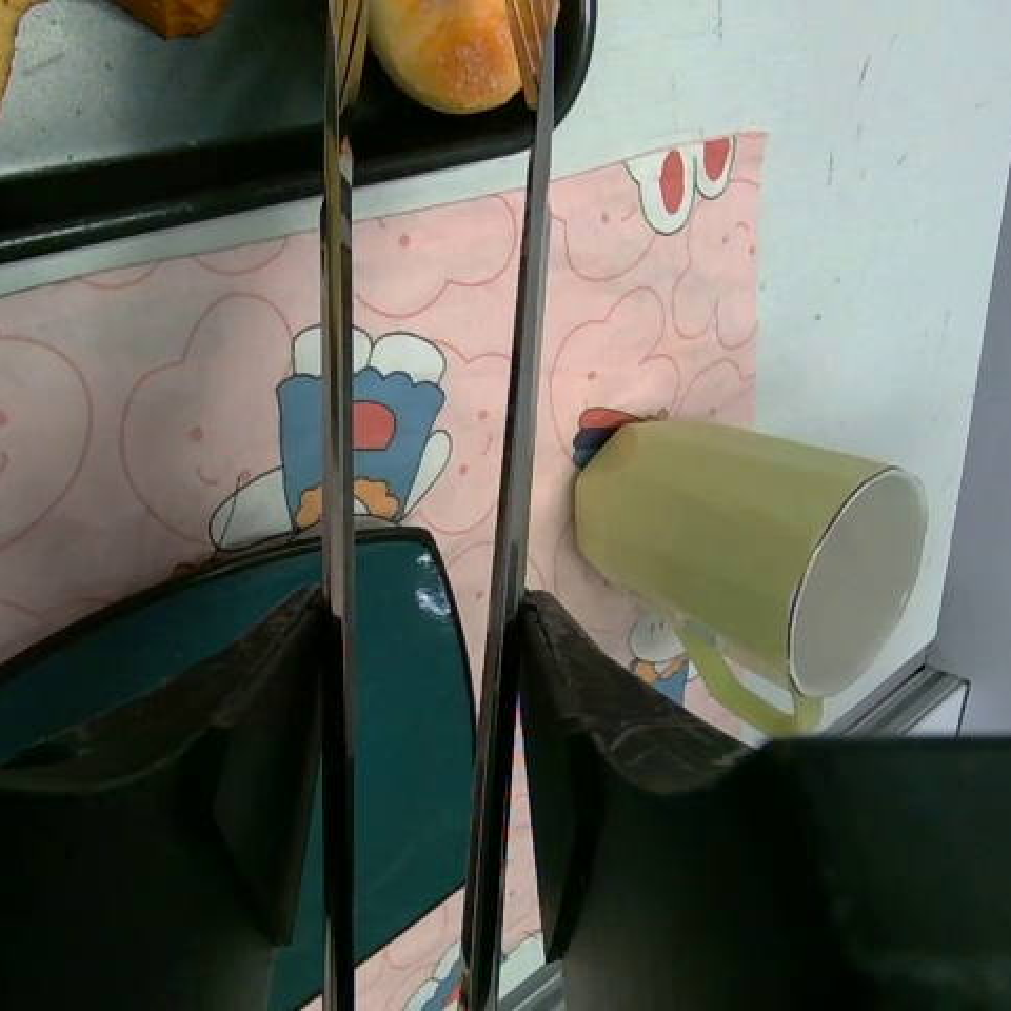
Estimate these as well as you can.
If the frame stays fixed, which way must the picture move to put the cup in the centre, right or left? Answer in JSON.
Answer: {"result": "left"}
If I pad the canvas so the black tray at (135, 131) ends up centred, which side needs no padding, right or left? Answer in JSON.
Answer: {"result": "right"}
